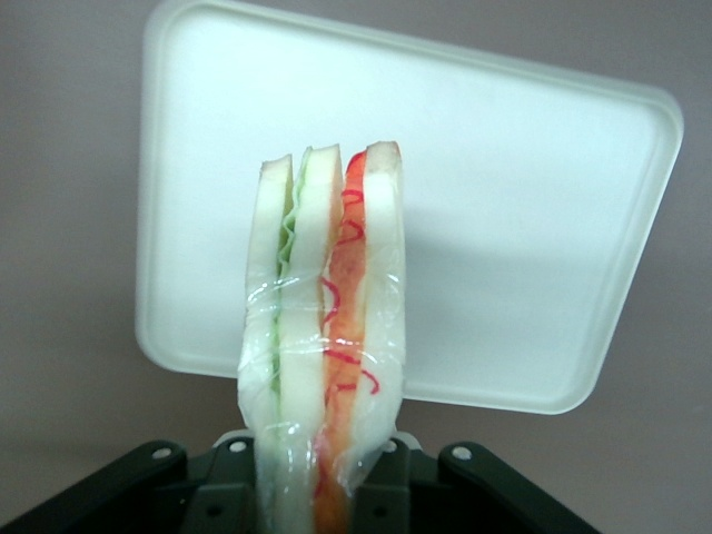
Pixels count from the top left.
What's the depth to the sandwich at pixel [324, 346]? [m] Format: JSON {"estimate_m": 0.109}
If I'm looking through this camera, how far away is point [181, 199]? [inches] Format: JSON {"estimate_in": 12.3}
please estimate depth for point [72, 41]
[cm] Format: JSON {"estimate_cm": 28.2}
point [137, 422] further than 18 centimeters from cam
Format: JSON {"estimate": true}
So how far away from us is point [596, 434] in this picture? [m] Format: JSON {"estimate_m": 0.399}
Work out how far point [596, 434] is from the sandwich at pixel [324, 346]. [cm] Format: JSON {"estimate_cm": 39.3}
